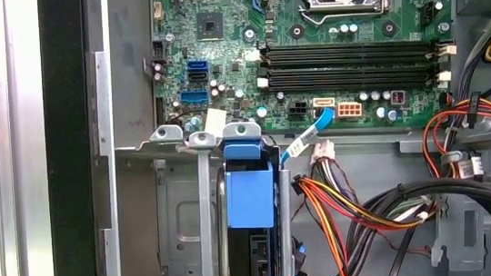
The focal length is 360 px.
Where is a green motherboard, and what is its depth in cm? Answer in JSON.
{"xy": [225, 24], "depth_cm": 29.9}
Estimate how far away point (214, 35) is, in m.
0.299
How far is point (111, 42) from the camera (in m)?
0.226
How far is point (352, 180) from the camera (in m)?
0.315
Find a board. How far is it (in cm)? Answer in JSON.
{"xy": [232, 55], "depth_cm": 30.0}
